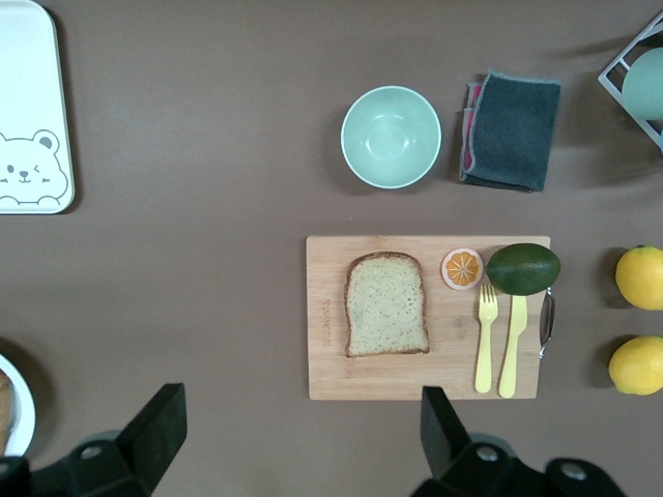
Question: Depth to pixel column 357, row 456, please. Reply in plain English.
Answer: Measured from the camera, pixel column 357, row 456 is 23.9 inches away.

Question: What's the depth to pixel column 592, row 454? Reply in plain English.
Answer: From where the picture was taken, pixel column 592, row 454 is about 23.6 inches away.

Question: How far back from the lens is pixel column 365, row 459? Reply in plain English.
Answer: Pixel column 365, row 459 has a depth from the camera of 23.9 inches.

Question: Along the viewing direction, how far away is pixel column 386, row 81? Reply in plain English.
Answer: Pixel column 386, row 81 is at a depth of 20.6 inches.

Question: Find the distance between pixel column 476, row 352 and the camera. Reply in plain English.
Answer: The range from the camera to pixel column 476, row 352 is 22.4 inches.

Question: depth from camera for pixel column 426, row 275
Reply in plain English.
Answer: Pixel column 426, row 275 appears at a camera distance of 21.6 inches.

Question: What's the z-distance of pixel column 626, row 429 from the camera? Reply in plain English.
Answer: The range from the camera to pixel column 626, row 429 is 23.3 inches.

